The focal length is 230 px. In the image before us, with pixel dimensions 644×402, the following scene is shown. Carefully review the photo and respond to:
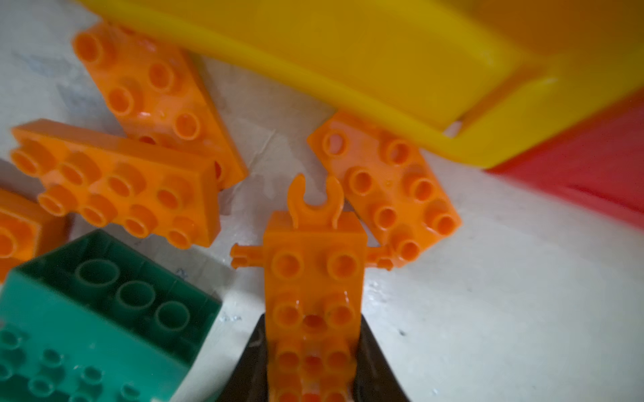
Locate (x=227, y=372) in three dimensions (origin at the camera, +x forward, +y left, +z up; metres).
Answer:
(0.118, 0.043, -0.087)

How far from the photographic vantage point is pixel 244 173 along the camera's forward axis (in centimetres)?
8.7

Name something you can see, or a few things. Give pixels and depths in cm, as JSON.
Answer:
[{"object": "orange lego", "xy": [314, 264], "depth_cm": 7.3}]

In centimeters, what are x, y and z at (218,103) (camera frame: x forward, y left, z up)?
(8.8, 3.6, 3.3)

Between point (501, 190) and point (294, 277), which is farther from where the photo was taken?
point (501, 190)

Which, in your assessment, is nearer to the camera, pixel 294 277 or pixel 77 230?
pixel 294 277

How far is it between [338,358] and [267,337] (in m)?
0.024

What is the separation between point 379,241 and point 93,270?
0.376 ft

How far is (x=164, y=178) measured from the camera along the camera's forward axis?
72 mm

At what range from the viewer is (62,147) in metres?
0.072

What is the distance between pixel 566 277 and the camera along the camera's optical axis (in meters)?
0.109

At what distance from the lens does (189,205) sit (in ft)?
0.249

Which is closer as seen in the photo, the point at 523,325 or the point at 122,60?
the point at 122,60

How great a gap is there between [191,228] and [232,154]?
2.9cm

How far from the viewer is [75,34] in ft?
0.271

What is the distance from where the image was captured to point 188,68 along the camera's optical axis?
7.8cm

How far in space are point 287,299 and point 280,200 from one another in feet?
0.126

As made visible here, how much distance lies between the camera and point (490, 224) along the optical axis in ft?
0.336
